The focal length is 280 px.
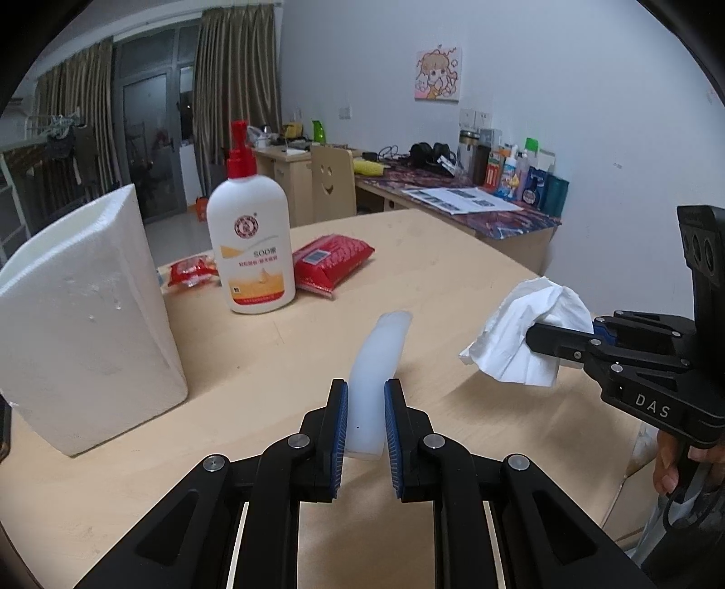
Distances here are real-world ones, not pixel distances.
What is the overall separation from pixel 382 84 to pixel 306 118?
1239mm

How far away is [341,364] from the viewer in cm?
24.3

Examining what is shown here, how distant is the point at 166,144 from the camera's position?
2224mm

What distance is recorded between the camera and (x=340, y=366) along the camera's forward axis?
0.794ft

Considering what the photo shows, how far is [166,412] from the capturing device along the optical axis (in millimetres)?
184

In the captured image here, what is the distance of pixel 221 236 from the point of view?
0.226m

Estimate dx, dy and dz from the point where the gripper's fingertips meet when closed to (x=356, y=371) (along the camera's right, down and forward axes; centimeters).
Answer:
(-0.4, -0.8, 0.0)

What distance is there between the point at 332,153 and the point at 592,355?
0.935 m

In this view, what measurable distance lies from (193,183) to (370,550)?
370.1cm

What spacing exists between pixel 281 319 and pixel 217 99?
345.8 centimetres

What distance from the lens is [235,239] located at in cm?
23.0

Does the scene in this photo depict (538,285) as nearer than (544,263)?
Yes

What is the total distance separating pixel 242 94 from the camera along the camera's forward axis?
2255mm

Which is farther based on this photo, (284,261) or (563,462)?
(284,261)

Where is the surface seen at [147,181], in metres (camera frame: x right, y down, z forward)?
(-2.647, -1.636, 2.338)

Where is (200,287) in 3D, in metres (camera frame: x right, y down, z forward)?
(-0.219, -0.037, 0.324)

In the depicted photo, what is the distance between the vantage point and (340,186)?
0.868 metres

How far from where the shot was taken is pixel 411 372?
0.791ft

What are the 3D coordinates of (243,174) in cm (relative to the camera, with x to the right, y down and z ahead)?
(-10.5, -12.2, 20.3)

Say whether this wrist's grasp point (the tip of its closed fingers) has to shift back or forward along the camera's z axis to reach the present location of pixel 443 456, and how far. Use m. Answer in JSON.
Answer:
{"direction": "back", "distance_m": 0.059}

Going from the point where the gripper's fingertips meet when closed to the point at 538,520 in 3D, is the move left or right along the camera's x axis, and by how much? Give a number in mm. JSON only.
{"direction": "right", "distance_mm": 41}

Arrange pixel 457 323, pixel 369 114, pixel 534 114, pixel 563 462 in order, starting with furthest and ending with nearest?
pixel 369 114 > pixel 534 114 > pixel 457 323 > pixel 563 462

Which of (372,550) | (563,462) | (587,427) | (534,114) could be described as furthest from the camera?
(534,114)

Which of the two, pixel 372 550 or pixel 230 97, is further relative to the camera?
pixel 230 97

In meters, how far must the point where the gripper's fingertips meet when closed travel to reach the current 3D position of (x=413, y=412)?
0.039

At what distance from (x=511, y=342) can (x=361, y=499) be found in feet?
0.448

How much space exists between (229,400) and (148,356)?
3.06 inches
